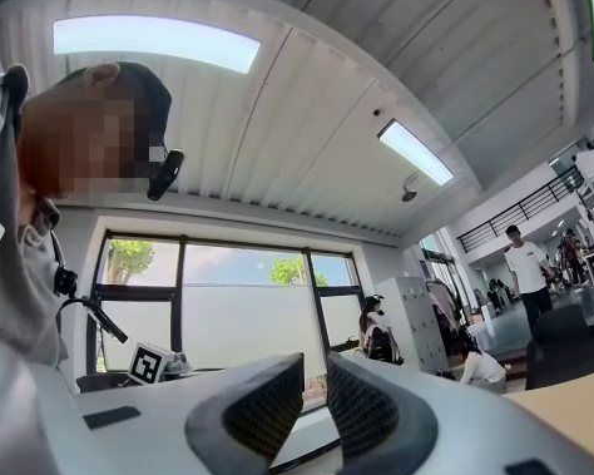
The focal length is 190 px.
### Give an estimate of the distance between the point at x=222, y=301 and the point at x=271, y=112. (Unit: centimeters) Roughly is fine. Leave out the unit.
195

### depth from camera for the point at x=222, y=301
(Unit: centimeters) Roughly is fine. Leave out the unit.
204

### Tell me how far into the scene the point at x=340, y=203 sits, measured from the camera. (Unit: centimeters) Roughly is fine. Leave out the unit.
260

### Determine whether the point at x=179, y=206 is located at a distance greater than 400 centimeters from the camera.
no

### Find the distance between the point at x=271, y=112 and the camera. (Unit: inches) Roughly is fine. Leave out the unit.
57

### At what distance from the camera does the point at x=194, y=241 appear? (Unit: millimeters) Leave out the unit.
2237

